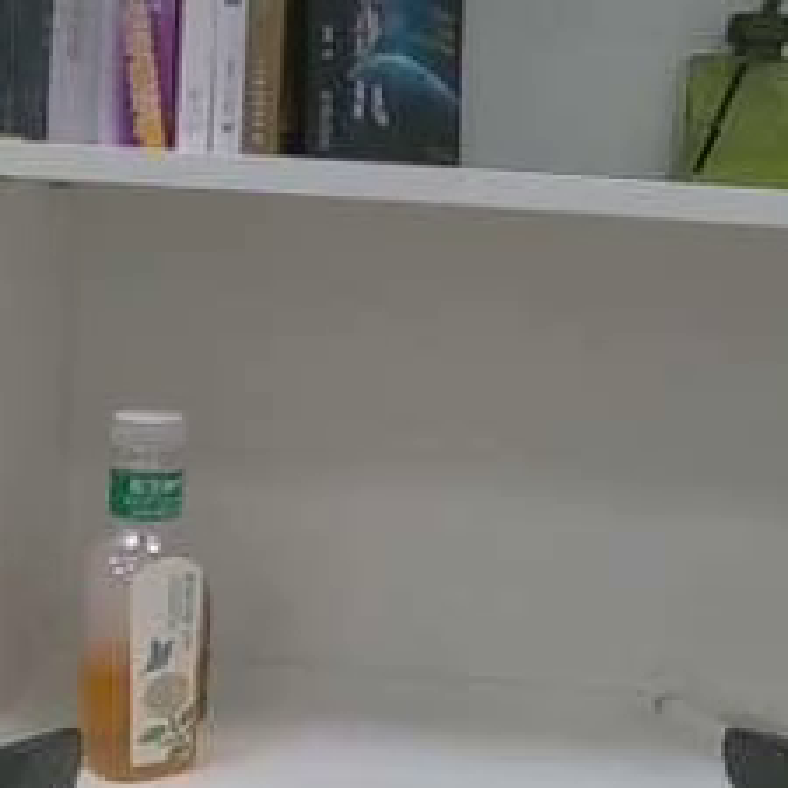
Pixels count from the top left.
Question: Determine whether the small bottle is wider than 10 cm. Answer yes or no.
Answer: no

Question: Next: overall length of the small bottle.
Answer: 19.7 cm

